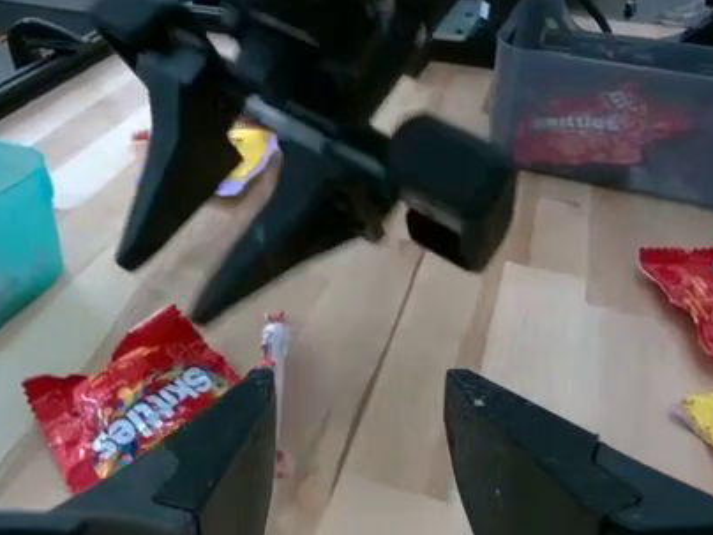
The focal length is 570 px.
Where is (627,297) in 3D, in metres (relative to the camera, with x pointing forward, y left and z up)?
(0.311, -0.141, -0.016)

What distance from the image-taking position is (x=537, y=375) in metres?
0.267

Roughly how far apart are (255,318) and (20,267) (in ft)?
0.397

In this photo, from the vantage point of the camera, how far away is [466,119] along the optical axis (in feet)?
1.523

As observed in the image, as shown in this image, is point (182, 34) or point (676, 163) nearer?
point (182, 34)

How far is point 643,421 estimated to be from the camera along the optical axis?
251mm

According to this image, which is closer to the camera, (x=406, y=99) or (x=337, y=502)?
(x=337, y=502)

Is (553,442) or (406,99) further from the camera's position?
(406,99)

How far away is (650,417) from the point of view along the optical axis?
0.827 ft

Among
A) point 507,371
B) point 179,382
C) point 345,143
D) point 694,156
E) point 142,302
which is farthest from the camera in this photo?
point 694,156

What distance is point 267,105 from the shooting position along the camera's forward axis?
22.3cm

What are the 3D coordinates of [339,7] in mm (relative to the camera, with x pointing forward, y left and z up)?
(187, 6, 83)

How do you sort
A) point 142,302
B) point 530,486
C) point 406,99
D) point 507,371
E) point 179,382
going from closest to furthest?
point 530,486
point 179,382
point 507,371
point 142,302
point 406,99

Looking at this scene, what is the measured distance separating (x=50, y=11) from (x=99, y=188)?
141.54 inches

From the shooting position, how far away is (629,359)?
278 mm

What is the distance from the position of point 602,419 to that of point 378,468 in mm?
101

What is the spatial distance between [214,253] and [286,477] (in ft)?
0.490

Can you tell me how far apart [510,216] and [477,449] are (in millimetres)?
125

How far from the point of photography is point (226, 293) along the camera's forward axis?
0.206 m

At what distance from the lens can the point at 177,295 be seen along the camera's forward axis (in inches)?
11.69

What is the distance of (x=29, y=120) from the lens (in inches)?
17.50

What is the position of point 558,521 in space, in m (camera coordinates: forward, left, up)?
(0.067, -0.023, -0.030)

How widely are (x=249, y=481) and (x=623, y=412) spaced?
22.2 centimetres
